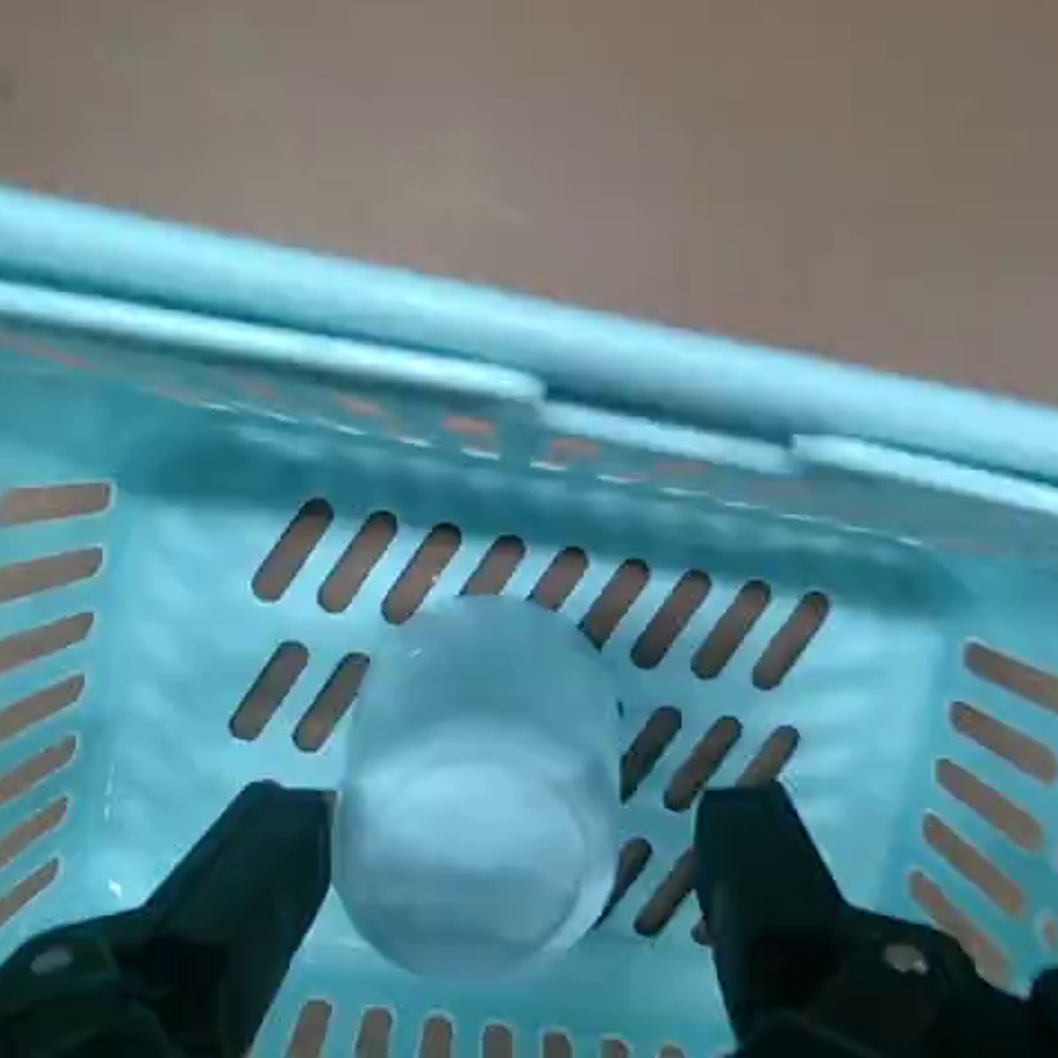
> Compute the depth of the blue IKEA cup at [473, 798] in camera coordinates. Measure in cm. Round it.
~16 centimeters
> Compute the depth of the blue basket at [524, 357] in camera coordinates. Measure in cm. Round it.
~9 centimeters
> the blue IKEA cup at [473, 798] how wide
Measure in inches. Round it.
~2 inches
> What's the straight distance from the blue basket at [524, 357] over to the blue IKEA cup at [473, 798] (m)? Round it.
~0.09 meters
